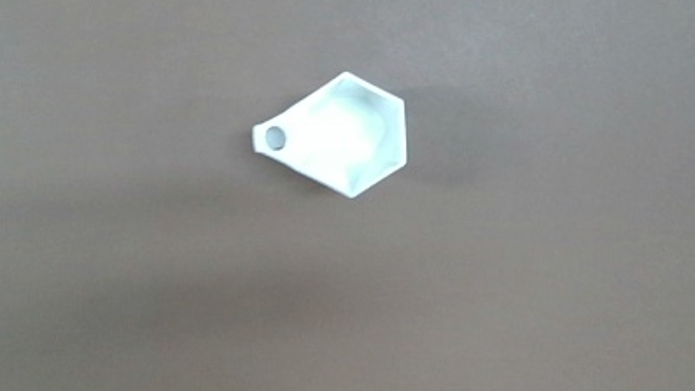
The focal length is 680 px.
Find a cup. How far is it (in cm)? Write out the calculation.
Location: (342, 135)
Endpoints: (291, 106), (405, 163)
Apparent span = √((405 - 291)² + (163 - 106)²) = 127 px
Actual span ≈ 9.4 cm
Distance from the camera = focal length · actual span / apparent span = 680 · 9.4 / 127 = 50.3 cm
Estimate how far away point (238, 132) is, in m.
0.571
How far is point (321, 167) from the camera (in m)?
0.501
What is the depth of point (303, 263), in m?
0.585
